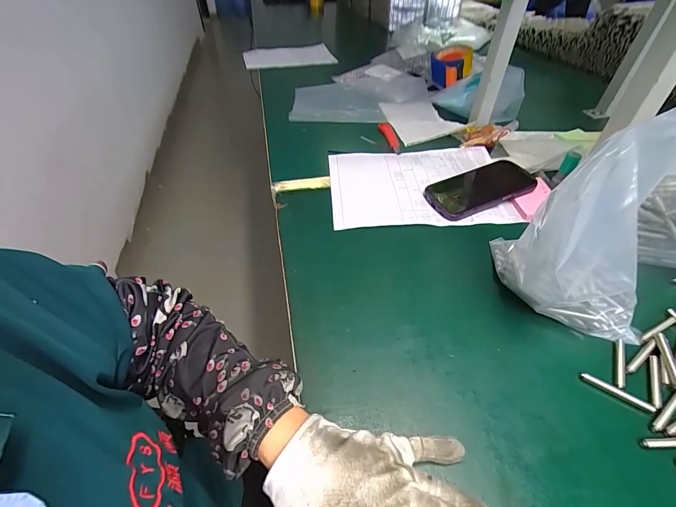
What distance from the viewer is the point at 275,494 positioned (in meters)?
0.222

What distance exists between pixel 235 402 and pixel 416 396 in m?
0.165

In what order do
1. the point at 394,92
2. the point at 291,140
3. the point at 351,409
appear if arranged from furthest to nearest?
1. the point at 291,140
2. the point at 394,92
3. the point at 351,409

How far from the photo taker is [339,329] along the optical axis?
362mm

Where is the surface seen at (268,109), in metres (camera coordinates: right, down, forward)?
(-0.207, -0.431, 1.001)

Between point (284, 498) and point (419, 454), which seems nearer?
point (284, 498)

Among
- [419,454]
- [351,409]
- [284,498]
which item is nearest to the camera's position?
[284,498]

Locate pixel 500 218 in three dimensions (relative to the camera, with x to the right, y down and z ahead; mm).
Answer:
(244, -54, 501)

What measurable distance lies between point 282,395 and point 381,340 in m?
0.130

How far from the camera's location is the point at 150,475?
0.670 feet

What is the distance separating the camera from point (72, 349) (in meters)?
0.201

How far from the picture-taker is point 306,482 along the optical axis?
219 mm

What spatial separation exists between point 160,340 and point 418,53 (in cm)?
109.5

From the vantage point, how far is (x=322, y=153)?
3.302 feet

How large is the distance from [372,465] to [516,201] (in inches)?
17.67

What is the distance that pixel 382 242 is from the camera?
1.479 feet

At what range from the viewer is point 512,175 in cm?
52.4

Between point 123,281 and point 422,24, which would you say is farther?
point 422,24

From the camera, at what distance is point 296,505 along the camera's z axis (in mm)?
214

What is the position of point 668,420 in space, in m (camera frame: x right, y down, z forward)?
(0.291, 0.146, 0.291)

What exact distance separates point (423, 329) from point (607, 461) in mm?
180

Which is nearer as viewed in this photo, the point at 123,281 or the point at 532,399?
the point at 123,281

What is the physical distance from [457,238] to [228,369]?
337 mm
